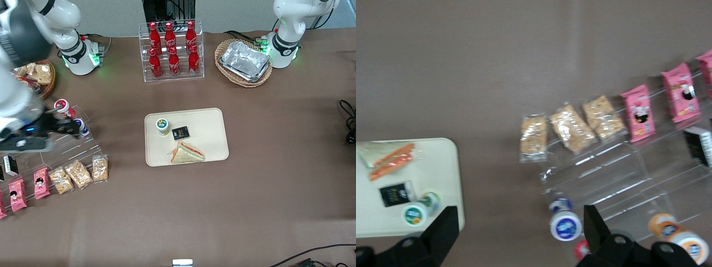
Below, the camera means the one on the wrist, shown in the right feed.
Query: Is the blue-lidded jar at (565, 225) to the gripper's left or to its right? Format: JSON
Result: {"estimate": "right"}
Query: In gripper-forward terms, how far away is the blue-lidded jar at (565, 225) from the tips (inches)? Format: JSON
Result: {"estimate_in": 9.2}
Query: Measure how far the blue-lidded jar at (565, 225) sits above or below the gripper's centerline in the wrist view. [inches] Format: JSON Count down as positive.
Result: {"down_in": 6.0}
